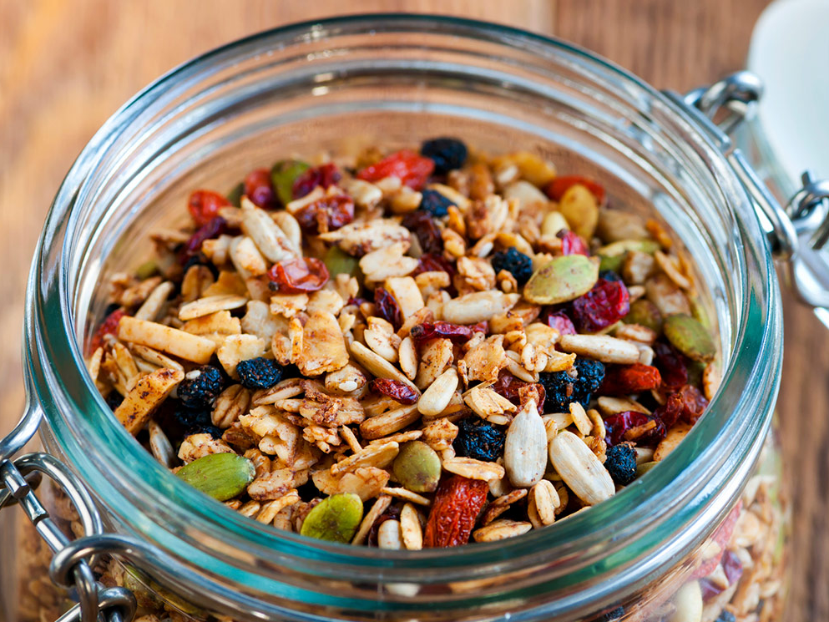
[INFO] grip width for the jar's curved glass edge: 10.2 cm.
[INFO] object width the green pumpkin seed at <562, 280>: 0.7 cm.
[INFO] the green pumpkin seed at <562, 280> distance to camera: 22.5 cm.
[INFO] the jar rim camera distance: 18.2 cm.
[INFO] width across the jar rim: 9.9 cm.
[INFO] physical length of the green pumpkin seed at <562, 280>: 1.2 cm.
[INFO] real distance the green pumpkin seed at <562, 280> to the jar's curved glass edge at <191, 499>: 7.0 cm.
